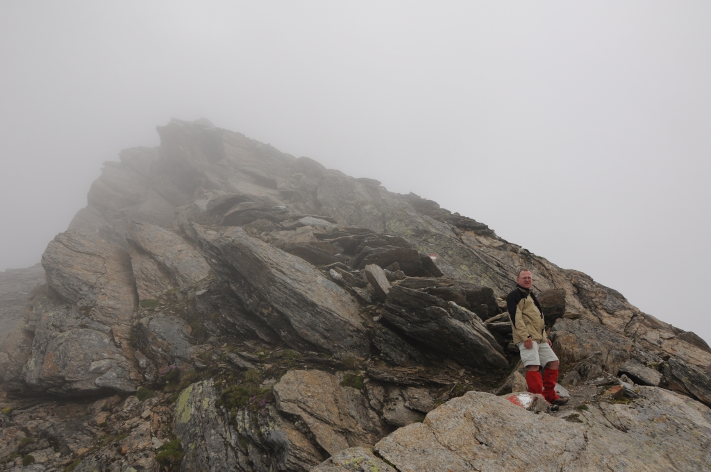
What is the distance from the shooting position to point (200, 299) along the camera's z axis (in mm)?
23391

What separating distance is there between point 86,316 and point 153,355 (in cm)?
616

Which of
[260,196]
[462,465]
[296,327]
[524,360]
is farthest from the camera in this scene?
[260,196]

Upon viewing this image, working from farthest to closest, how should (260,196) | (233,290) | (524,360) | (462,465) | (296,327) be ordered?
1. (260,196)
2. (233,290)
3. (296,327)
4. (524,360)
5. (462,465)

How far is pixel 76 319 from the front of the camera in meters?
21.0

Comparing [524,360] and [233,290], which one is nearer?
[524,360]

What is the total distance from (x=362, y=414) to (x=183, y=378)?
10490 mm

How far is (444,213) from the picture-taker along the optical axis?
47.0 metres

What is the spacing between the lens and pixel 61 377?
58.6 feet

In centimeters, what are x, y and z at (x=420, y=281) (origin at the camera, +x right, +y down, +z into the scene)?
(430, 301, 2086)

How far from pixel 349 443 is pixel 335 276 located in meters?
11.0

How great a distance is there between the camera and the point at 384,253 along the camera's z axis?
984 inches

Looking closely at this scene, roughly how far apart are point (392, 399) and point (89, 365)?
1750 cm

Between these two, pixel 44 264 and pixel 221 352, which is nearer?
pixel 221 352

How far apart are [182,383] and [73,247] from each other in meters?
18.8

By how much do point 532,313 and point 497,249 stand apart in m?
21.4

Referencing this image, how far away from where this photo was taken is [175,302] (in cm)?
2397

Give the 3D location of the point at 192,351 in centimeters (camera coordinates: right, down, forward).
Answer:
(-1016, 721, 1964)

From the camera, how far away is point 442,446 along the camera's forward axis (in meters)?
8.38

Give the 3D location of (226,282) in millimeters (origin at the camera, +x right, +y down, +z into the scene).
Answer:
(-9462, 3374, 23000)

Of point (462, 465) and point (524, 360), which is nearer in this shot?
point (462, 465)

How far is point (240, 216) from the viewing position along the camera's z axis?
1412 inches

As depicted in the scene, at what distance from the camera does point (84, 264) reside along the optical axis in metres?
25.6
